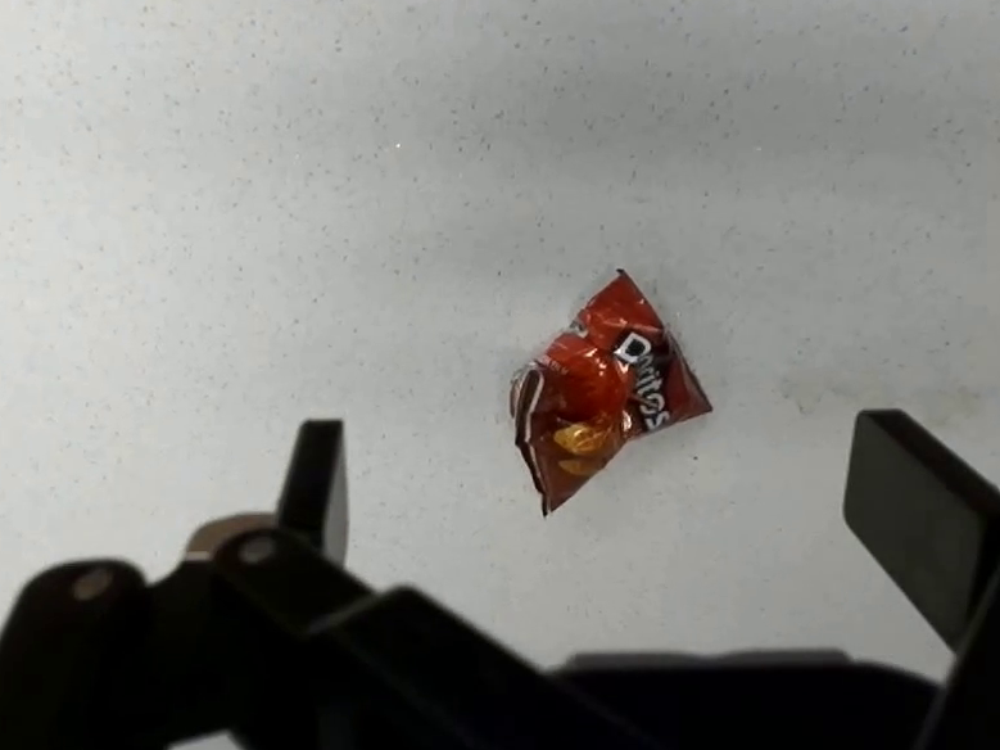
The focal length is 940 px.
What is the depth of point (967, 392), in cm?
61.1
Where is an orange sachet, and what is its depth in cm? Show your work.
Location: (611, 389)
Opposite edges: (516, 436), (672, 336)
Size in pixels = sqrt((672 - 516)**2 + (436 - 336)**2) = 185 px
Physical size ~ 11.3 cm
Distance = focal length * physical size / size in pixels = 940 * 11.3 / 185 = 57.4 cm
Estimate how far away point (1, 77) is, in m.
0.543
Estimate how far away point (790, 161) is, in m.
0.542
